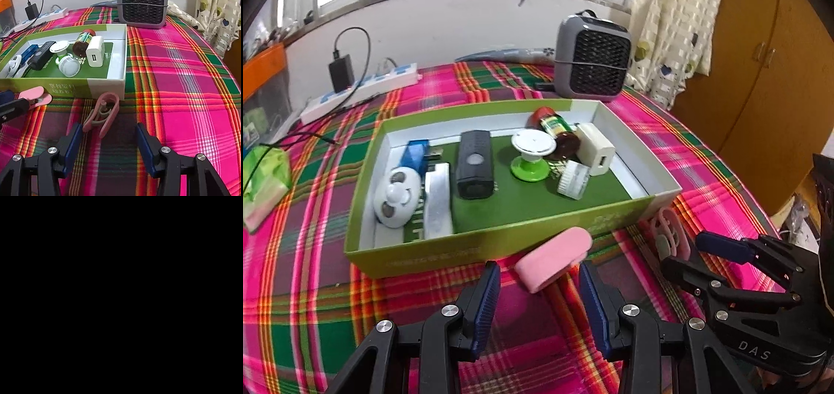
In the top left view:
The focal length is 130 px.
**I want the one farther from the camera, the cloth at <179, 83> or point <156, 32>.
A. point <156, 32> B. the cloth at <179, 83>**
A

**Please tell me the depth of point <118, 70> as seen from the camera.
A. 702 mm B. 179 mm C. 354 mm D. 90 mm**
B

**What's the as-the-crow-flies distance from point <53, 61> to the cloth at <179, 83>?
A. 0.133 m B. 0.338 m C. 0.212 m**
C

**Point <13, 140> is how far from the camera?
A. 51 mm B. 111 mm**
B

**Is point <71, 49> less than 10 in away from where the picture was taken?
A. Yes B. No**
A

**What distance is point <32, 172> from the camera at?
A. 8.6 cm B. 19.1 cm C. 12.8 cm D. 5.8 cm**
D

